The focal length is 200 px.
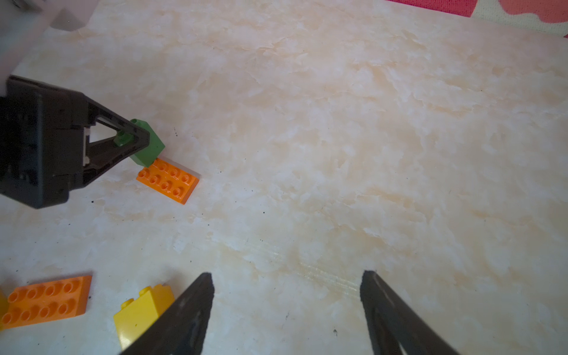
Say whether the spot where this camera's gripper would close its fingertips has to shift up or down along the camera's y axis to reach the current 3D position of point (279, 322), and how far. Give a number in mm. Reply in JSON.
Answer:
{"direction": "down", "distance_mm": 83}

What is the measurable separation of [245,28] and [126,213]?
319 millimetres

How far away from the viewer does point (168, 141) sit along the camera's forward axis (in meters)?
0.261

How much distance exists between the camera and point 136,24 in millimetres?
347

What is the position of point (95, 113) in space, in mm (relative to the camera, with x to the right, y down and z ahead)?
(-147, -42, 154)

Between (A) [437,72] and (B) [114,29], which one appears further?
(B) [114,29]

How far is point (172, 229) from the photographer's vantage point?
0.721 ft

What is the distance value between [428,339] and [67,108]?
8.61 inches

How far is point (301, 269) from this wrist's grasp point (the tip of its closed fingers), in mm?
119

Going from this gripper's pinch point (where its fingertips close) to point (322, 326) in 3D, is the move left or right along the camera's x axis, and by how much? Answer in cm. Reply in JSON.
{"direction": "right", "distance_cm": 3.4}

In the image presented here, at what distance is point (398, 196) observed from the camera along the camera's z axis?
0.232 meters

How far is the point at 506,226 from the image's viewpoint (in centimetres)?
21.9

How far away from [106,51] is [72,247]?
287 mm

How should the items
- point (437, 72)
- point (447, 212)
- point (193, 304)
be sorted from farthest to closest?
1. point (437, 72)
2. point (447, 212)
3. point (193, 304)

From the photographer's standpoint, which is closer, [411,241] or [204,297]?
[204,297]

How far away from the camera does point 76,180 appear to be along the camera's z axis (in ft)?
0.486

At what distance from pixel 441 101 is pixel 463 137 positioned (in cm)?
5.6

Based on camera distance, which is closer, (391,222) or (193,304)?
(193,304)

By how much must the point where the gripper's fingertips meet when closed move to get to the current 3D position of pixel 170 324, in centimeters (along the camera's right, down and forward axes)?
(-4.0, -0.1, -2.7)

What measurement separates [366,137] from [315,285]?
0.586 ft

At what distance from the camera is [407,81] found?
0.296 metres

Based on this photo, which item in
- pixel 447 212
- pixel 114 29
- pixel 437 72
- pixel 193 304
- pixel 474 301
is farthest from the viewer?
pixel 114 29

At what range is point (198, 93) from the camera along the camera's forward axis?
0.290 metres

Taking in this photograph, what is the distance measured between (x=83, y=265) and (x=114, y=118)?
0.501ft

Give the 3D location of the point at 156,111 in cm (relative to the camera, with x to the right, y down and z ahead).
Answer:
(-18.1, -7.9, 27.9)

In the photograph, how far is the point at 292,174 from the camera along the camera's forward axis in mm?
243

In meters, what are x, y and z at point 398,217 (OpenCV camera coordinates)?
(0.127, 0.049, 0.223)
